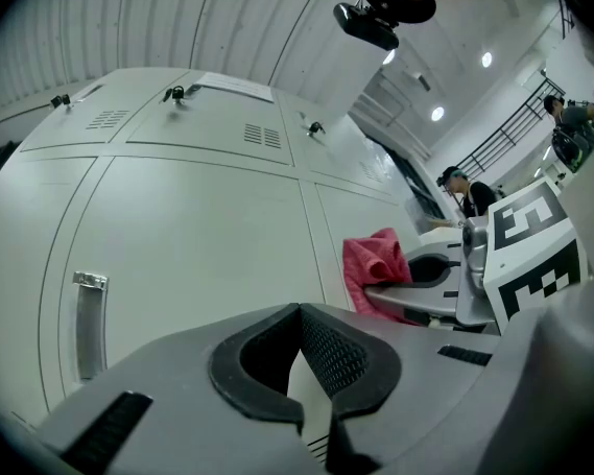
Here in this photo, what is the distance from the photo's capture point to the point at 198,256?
0.127 metres

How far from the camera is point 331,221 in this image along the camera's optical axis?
22.2cm

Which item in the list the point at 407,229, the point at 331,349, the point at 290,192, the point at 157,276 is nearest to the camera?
the point at 331,349

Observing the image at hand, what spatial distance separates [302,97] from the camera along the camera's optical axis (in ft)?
4.004

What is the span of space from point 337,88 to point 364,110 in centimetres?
335.0

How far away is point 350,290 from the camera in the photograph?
179 millimetres

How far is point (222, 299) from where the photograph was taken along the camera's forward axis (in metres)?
0.123

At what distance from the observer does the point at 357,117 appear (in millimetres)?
3207

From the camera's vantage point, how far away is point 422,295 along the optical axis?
0.371 ft

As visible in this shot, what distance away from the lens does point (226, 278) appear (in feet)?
0.429

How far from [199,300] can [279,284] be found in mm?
72

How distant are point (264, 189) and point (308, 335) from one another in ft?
0.550

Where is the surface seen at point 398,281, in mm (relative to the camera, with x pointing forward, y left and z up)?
(141, -101, -45)

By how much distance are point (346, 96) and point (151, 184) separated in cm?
162.0

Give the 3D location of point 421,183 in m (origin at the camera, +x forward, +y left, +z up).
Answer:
(3.680, -3.580, 1.498)

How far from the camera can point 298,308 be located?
10.4cm

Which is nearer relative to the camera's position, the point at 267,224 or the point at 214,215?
the point at 214,215

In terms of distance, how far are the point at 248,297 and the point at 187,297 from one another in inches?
2.05

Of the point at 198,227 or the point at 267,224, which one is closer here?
the point at 198,227

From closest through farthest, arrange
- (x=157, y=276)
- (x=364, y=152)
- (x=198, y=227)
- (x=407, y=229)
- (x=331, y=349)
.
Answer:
(x=331, y=349) → (x=157, y=276) → (x=198, y=227) → (x=407, y=229) → (x=364, y=152)

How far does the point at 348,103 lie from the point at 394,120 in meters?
3.888

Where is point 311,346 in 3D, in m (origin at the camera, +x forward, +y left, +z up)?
(0.091, -0.009, -0.070)

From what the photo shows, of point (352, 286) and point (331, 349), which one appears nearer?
point (331, 349)
